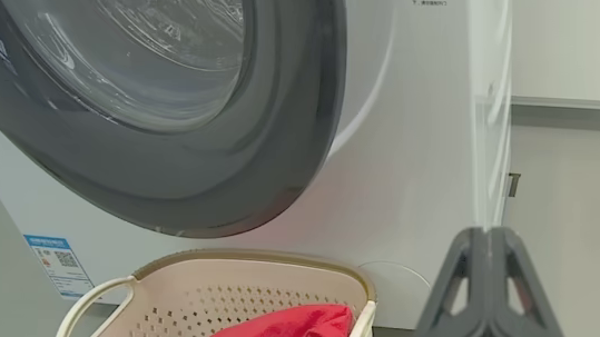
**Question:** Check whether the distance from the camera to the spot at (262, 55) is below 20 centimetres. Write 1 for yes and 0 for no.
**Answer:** 0

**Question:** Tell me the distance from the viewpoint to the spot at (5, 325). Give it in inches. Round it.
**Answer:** 33 inches

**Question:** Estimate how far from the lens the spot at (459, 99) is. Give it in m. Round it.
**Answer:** 0.45 metres

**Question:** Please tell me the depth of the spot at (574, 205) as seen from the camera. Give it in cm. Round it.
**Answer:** 81 centimetres

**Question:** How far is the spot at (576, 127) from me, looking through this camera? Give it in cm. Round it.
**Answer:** 103 centimetres

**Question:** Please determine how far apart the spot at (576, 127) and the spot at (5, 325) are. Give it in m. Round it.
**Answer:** 0.99 metres

